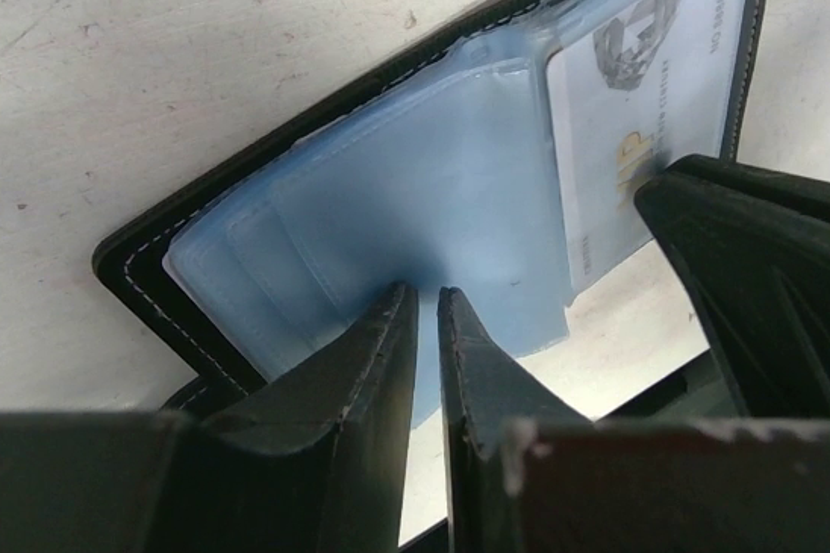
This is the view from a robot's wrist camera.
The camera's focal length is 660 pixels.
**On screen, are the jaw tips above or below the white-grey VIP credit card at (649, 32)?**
In the image, the jaw tips are below the white-grey VIP credit card at (649, 32).

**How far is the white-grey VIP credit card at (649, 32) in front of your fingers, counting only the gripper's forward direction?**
I'd say 3.7cm.

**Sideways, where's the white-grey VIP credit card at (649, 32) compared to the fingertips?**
Best guess: 4.7cm to the right.

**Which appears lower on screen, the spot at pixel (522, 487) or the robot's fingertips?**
In the photo, the spot at pixel (522, 487) appears lower than the robot's fingertips.

